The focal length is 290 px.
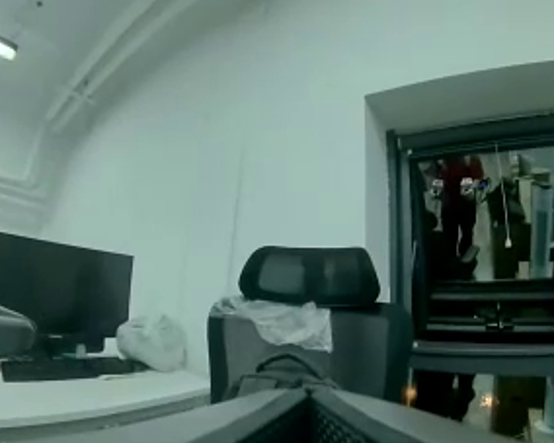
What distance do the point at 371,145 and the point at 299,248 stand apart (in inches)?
19.54

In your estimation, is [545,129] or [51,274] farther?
[51,274]

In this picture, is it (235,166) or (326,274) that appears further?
(235,166)

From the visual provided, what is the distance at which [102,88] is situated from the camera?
292.8cm

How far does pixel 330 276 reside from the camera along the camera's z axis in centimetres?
82.7

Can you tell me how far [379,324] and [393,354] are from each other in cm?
8.8

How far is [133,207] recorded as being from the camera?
78.87 inches

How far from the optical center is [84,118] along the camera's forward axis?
3341 millimetres

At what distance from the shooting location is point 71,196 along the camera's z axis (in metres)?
3.101

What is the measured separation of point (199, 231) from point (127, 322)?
55.8 centimetres

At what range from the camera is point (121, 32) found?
2108 millimetres

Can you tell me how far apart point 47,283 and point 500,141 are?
197.3cm

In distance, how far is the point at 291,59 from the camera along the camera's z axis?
1.398 metres

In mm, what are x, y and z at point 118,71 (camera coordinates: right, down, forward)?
(-1589, -1492, 2680)

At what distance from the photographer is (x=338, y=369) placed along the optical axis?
27.95 inches

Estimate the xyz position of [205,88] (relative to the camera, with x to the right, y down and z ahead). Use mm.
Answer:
(-461, -843, 1825)

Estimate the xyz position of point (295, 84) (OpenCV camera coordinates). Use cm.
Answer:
(7.6, -63.6, 132.6)

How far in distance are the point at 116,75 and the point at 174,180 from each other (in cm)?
196.2

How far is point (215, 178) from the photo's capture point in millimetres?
1499

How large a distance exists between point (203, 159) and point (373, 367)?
1.338 metres

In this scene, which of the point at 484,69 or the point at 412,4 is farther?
the point at 412,4
